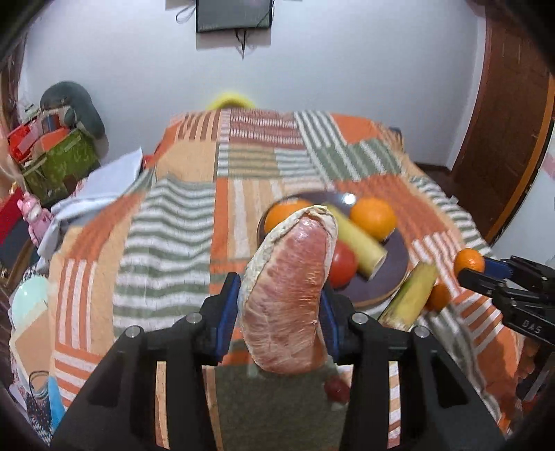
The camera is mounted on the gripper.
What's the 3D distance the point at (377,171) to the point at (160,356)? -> 18.1 inches
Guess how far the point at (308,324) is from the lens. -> 3.9 inches
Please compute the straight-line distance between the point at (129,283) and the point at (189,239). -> 3.8 inches
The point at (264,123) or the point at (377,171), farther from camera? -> the point at (264,123)
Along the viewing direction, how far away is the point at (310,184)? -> 15.0 inches
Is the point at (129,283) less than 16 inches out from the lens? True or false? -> true
